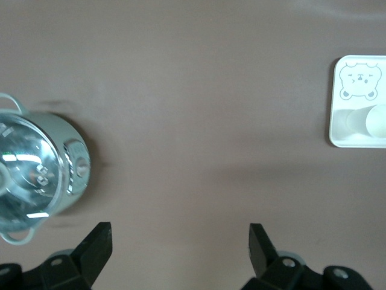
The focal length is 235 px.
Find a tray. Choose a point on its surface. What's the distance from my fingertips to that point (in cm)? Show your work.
Where the fingertips would meet: pixel (180, 236), depth ~ 16.4 cm
Tray: pixel (355, 130), depth ~ 55.6 cm
Ahead = object depth - fingertip depth = 55.6 - 16.4 = 39.2 cm
Right of the fingertips ~ 39.6 cm
Down from the fingertips ~ -10.3 cm
Straight-line distance = sqrt(ahead**2 + right**2 + down**2) = sqrt(39.2**2 + 39.6**2 + (-10.3)**2) = 56.7 cm
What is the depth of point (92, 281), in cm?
12.3
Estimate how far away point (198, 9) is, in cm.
55.2
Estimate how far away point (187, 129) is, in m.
0.584
